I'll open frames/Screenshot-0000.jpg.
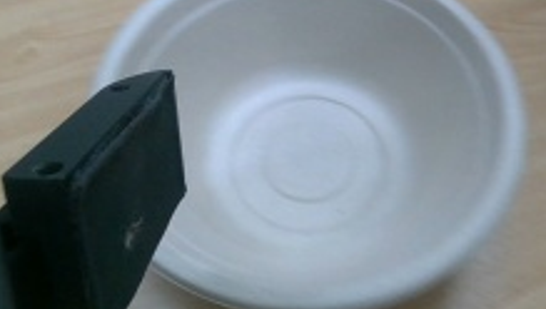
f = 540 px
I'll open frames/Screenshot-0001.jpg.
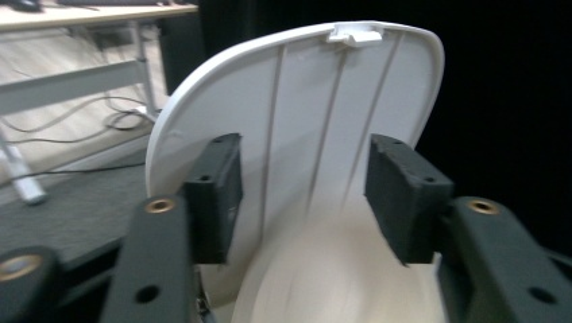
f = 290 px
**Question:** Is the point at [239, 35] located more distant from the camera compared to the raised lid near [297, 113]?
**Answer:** Yes.

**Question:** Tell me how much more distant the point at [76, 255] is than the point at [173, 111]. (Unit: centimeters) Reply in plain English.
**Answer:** Roughly 99.3 centimeters.

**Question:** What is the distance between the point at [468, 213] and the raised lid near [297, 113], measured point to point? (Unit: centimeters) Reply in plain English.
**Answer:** About 7.4 centimeters, straight-line.

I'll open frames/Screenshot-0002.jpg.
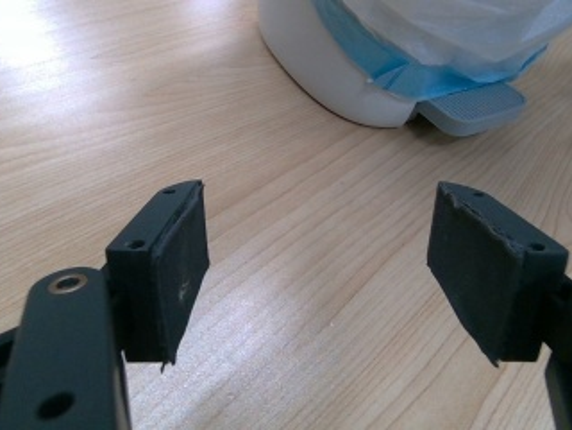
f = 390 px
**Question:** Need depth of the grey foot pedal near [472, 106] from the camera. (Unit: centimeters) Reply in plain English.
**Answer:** 23.0 centimeters from the camera.

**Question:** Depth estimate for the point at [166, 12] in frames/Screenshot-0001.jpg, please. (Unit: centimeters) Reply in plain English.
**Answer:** Maybe 126.3 centimeters.

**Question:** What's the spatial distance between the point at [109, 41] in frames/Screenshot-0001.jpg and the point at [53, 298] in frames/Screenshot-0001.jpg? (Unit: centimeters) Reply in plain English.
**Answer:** Somewhere around 328.1 centimeters.

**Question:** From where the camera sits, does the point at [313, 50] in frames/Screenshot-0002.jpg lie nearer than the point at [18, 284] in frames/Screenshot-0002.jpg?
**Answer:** No.

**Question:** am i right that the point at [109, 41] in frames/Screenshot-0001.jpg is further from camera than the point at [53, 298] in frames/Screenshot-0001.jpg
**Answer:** Yes.

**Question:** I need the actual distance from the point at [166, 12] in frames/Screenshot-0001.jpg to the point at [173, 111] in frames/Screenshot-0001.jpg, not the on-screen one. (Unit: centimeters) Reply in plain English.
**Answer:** Approximately 141.8 centimeters.

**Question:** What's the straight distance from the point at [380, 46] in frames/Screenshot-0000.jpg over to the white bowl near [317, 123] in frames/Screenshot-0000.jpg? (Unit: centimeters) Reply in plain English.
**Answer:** Around 3.9 centimeters, point to point.

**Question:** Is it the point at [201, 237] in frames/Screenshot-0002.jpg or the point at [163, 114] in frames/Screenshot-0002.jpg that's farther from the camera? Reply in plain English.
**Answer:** the point at [163, 114] in frames/Screenshot-0002.jpg

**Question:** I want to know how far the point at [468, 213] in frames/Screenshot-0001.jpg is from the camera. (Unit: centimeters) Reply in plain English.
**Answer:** Around 6.8 centimeters.

